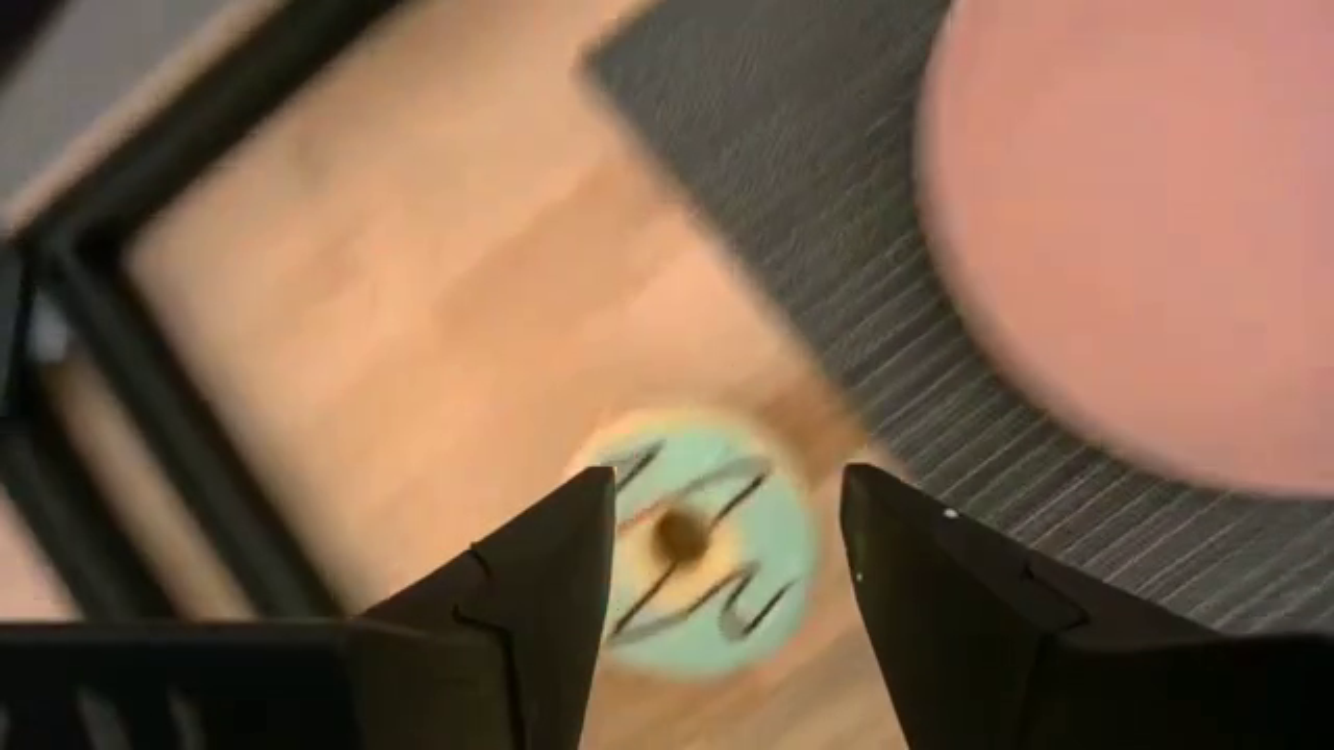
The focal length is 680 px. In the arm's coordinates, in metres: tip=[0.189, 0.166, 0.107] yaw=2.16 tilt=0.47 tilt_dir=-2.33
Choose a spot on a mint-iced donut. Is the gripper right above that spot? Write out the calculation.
Mint-iced donut: at (688, 546)
Spot straight below the gripper: (742, 480)
Gap right in the picture ≈ -0.017 m
Gap up in the picture ≈ -0.021 m
Picture right, in the arm's axes = (cos(yaw), sin(yaw)) = (cos(2.16), sin(2.16)) = (-0.556, 0.831)
Picture up, in the arm's axes = (-sin(yaw), cos(yaw)) = (-0.831, -0.556)
Move = gap right × picture right + gap up × picture up = -0.017 × (-0.556, 0.831) + (-0.021) × (-0.831, -0.556) = (0.027, -0.002) m
New position = tip + move = (0.189, 0.166) + (0.027, -0.002) = (0.216, 0.164) m
Distance to move = √(0.027² + (-0.002)²) = 0.027 m
Lined up (within 0.02 m)? 0.027 ≥ 0.02, so no
